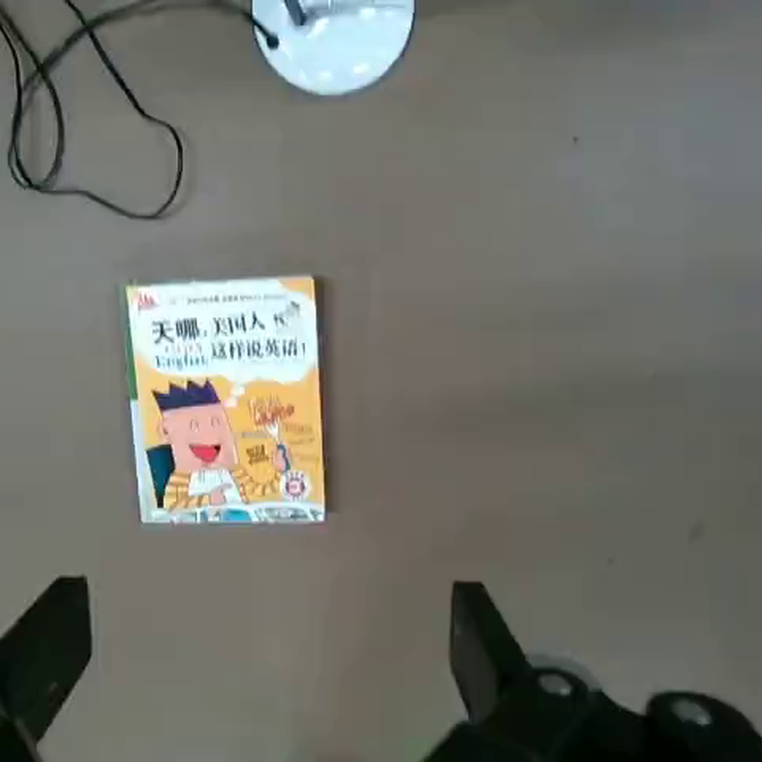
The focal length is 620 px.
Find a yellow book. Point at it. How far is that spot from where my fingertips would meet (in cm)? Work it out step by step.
Where the fingertips would meet: at (273, 589), depth ≈ 15.6 cm
Yellow book: at (226, 399), depth ≈ 57.6 cm
Ahead = object depth - fingertip depth = 57.6 - 15.6 = 42.0 cm
Right of the fingertips ≈ -6.6 cm
Down from the fingertips ≈ -4.2 cm
Straight-line distance = √(ahead² + right² + down²) = √(42.0² + (-6.6)² + (-4.2)²) = 42.7 cm
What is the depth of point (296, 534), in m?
0.626
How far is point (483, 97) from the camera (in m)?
0.542
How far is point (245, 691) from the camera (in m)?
0.663
